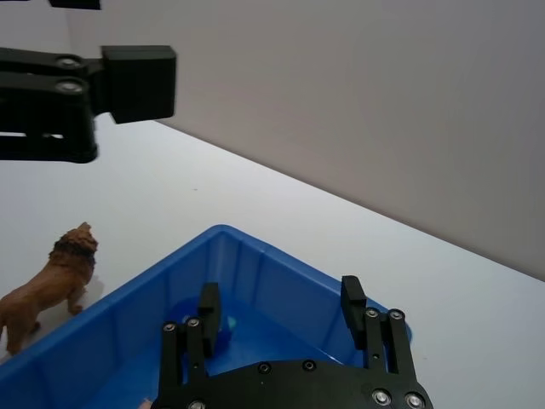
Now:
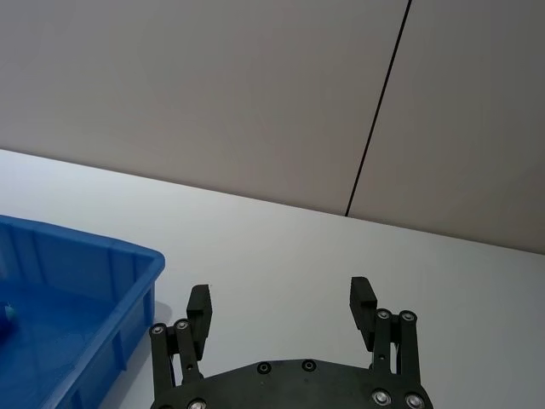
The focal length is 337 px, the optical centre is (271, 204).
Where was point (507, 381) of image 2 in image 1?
out of view
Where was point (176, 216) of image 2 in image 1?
[371, 250]
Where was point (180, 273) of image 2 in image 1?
hidden
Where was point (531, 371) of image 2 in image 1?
out of view
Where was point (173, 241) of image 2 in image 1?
[372, 283]
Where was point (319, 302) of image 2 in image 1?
out of view
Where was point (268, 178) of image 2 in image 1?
[483, 226]
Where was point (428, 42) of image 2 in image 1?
out of view
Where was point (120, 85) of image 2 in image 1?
[335, 95]
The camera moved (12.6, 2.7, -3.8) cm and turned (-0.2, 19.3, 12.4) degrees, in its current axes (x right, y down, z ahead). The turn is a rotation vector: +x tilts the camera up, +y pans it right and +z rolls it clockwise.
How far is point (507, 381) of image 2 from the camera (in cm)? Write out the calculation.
In image 1: out of view, so can't triangulate
Estimated depth ~ 32.3 cm
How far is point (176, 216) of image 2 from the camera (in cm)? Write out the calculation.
In image 1: (371, 250)
Lens distortion: small
Without the rotation = (371, 250) rotated by (0.2, -19.3, -12.4) degrees = (263, 237)
Disparity in x = 263 - 176 = 87 px
Pixels from centre = 263 - 271 = -8 px
Depth = (focal length * move right - pixels from centre * move ahead) / disparity = (337 * 12.6 - (-8) * (-3.8)) / 87 = (4246.2 - 30.4) / 87 = 4215.8 / 87 = 48.5 cm
